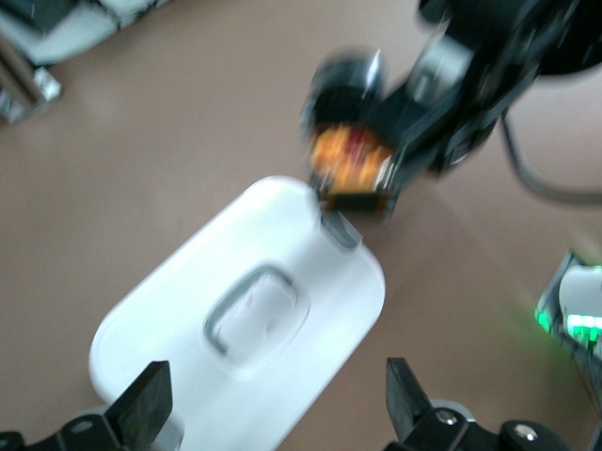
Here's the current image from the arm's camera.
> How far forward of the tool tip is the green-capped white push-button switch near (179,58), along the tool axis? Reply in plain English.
The camera can't see the green-capped white push-button switch from here.
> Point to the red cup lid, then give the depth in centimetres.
The camera can't see the red cup lid from here.
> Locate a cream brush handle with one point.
I can't answer that: there isn't a cream brush handle in the photo.
> Where in the image can you see the box lid?
(282,282)
